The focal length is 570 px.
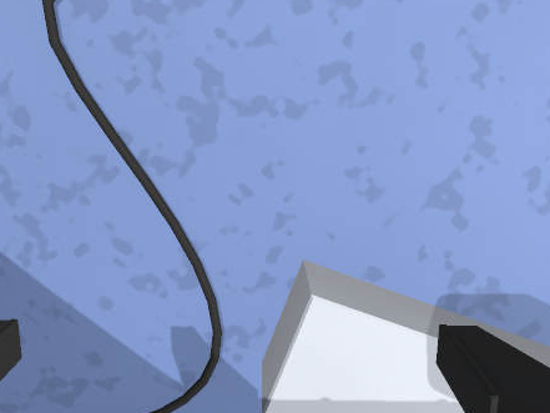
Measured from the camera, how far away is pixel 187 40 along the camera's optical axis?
0.613 ft

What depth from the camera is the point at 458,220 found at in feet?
0.660

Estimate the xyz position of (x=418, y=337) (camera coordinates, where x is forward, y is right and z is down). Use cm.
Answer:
(17.1, 4.3, 4.0)

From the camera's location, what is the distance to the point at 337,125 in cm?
19.3

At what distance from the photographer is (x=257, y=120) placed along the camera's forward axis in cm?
19.3

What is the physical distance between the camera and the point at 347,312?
0.169 m

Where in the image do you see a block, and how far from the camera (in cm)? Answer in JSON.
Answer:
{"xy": [389, 374], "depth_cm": 17.4}

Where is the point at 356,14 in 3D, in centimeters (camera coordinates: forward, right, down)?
(18.6, 2.6, -6.1)

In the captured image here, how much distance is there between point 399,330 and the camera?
171 millimetres

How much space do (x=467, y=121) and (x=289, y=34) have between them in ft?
0.216

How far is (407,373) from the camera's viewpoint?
0.174 m

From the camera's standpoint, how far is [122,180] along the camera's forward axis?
196 millimetres

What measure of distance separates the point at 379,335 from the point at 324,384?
2.3cm
